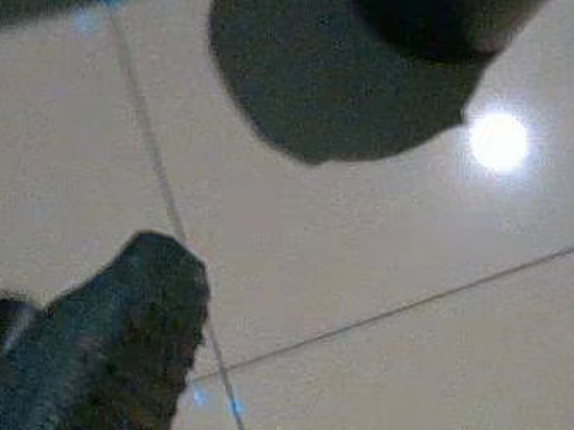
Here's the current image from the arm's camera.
**Depth reading at the spot at (322, 324)?
[1] 46.7 inches
[2] 26.9 inches**
2

**Need depth of the spot at (74, 343) from the camera.
[1] 4.9 inches
[2] 1.0 inches
[3] 1.7 inches
[4] 2.9 inches**
4

**Would you say the spot at (157, 356) sits under 2 inches away from the camera?
[1] Yes
[2] No**
2

**Distance of the spot at (155, 370) from the lens?
[1] 3.4 inches
[2] 1.5 inches
[3] 0.3 inches
[4] 0.7 inches**
1

